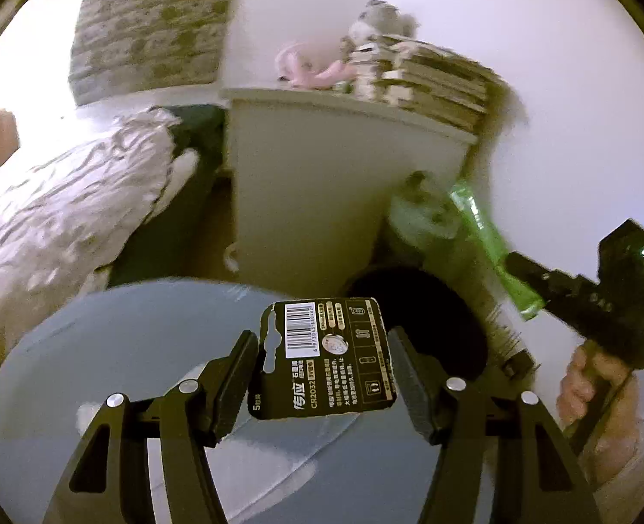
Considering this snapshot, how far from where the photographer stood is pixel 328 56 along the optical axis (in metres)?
1.24

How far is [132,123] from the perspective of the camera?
3.165 ft

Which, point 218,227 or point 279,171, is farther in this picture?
point 218,227

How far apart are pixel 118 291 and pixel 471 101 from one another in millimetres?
765

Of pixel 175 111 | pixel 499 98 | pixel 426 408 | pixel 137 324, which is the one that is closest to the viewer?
pixel 426 408

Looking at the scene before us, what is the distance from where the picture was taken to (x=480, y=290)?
58.2 centimetres

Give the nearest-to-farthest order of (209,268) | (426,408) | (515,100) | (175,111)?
(426,408) < (515,100) < (209,268) < (175,111)

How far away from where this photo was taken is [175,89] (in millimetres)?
1215

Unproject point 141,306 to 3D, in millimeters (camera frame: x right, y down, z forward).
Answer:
(-202, 49, 246)

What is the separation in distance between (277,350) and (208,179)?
135.0 centimetres

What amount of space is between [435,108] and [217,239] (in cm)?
106.1

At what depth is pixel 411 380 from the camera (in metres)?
0.08

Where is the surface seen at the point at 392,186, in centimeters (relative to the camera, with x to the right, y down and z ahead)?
(17.1, -18.3, 61.2)

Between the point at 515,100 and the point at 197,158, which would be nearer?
the point at 515,100

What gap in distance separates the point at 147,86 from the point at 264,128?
1.47m

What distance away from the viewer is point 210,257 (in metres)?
1.09

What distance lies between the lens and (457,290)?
26.24 inches

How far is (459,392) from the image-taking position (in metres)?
0.07

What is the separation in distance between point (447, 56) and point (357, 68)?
36.3 centimetres

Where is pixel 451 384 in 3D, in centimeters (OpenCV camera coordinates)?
(4.2, 3.9, 7.1)

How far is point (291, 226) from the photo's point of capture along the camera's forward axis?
639mm

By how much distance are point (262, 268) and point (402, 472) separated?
613mm

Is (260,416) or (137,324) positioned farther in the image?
(137,324)
